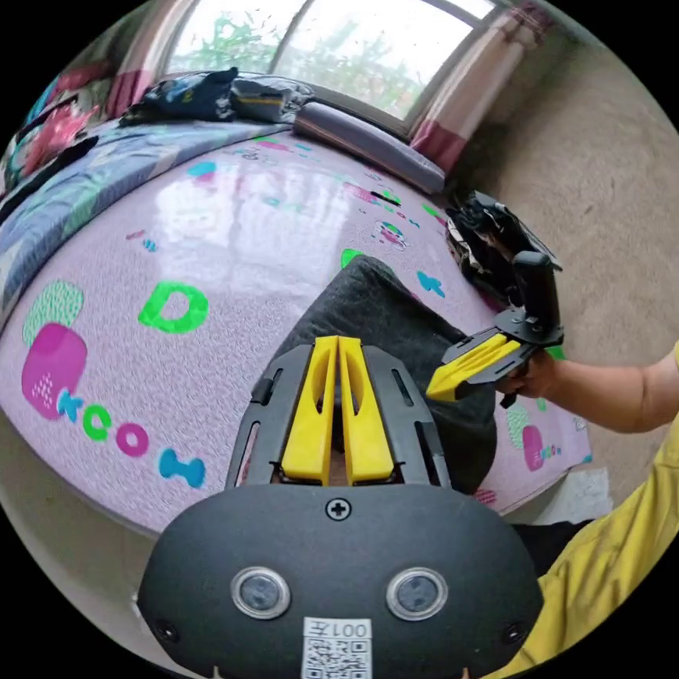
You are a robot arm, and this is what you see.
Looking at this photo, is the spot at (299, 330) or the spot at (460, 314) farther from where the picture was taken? the spot at (460, 314)
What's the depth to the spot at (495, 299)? 70.8 cm
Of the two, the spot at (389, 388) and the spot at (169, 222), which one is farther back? the spot at (169, 222)
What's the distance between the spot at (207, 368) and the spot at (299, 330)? 11.8 cm
